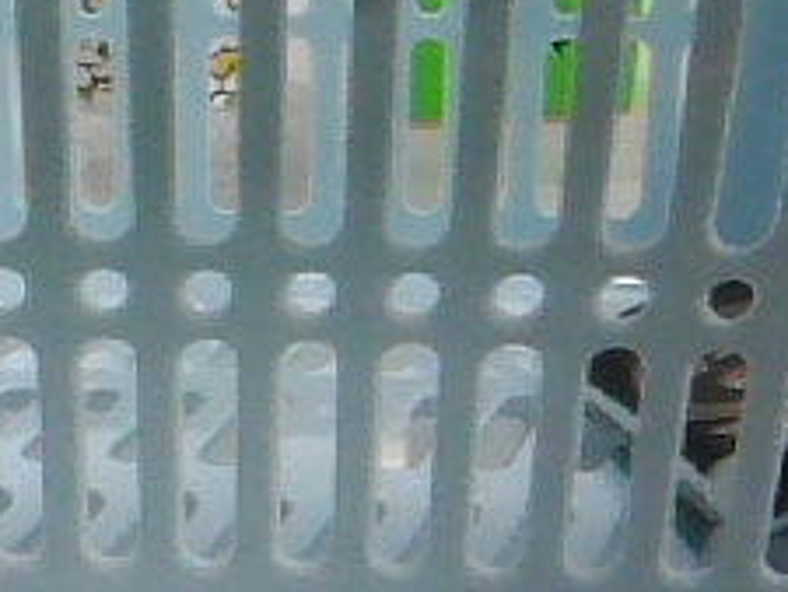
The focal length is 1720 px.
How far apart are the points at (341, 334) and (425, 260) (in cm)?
2.2
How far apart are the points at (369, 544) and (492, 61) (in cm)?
10.5
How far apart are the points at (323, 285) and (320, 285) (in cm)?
0.1
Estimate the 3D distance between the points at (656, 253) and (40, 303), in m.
0.113
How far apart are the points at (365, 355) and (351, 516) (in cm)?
3.8
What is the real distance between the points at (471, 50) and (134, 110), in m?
0.059
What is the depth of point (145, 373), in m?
0.327
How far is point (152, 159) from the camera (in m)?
0.306
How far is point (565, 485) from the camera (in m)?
0.332
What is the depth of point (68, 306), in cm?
32.1
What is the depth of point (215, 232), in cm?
31.4
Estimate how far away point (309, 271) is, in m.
0.314
